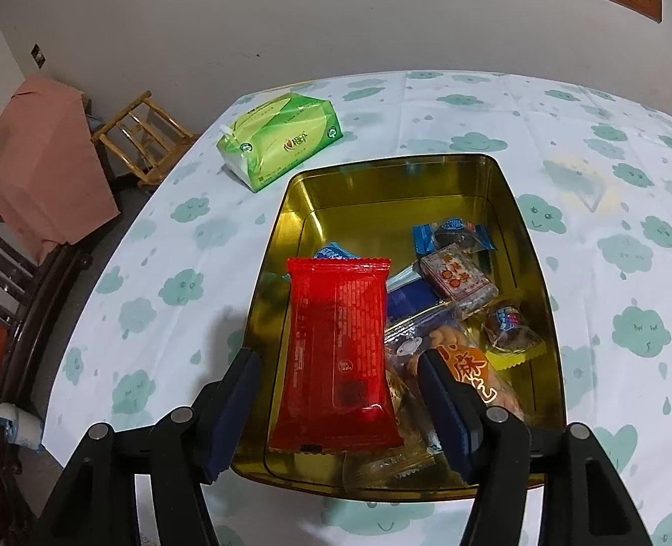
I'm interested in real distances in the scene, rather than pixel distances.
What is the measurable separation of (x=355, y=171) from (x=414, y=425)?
19.8 centimetres

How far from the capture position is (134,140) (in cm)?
117.2

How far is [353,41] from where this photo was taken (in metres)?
0.923

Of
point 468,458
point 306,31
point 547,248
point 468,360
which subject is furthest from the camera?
point 306,31

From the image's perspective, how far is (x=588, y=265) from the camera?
189mm

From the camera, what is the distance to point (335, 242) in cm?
26.5

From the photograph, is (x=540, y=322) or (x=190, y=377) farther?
(x=190, y=377)

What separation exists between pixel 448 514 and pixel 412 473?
0.037 meters

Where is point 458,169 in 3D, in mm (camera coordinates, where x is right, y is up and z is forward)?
(102, 86, 231)

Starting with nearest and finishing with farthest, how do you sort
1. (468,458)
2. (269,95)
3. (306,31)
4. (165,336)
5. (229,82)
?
(468,458) → (165,336) → (269,95) → (306,31) → (229,82)

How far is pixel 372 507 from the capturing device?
144 mm

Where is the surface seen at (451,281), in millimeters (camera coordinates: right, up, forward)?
(74, -5, 187)

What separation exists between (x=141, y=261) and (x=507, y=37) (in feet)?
4.152

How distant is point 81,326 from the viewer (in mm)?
304

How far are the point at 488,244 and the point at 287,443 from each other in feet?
0.621

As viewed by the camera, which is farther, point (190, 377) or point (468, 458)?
point (190, 377)

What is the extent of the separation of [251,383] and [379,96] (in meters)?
0.458

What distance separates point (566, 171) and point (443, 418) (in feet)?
1.038

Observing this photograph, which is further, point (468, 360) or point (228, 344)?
point (228, 344)

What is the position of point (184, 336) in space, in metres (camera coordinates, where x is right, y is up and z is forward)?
(-0.138, -0.057, 0.251)

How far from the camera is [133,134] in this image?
47.02 inches

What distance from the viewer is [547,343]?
13.6 centimetres

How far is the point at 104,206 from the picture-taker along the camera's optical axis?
1.513m
